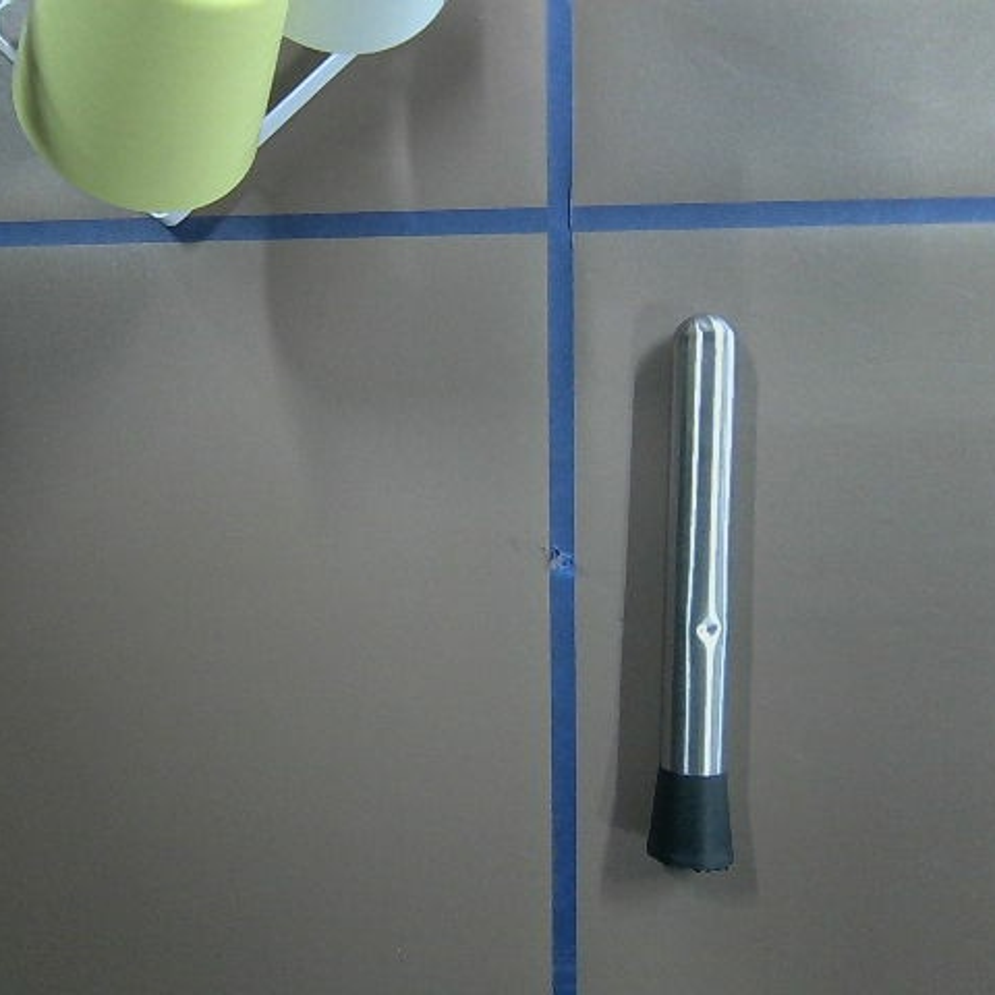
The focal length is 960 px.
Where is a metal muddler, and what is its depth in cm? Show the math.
Location: (689, 823)
Edge pixels: (690, 867), (692, 318)
Size in pixels = sqrt((692 - 690)**2 + (867 - 318)**2) = 549 px
Physical size ~ 20.5 cm
Distance = focal length * physical size / size in pixels = 960 * 20.5 / 549 = 35.8 cm
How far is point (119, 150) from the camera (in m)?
0.271
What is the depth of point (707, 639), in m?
0.361
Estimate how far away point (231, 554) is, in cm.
38.7
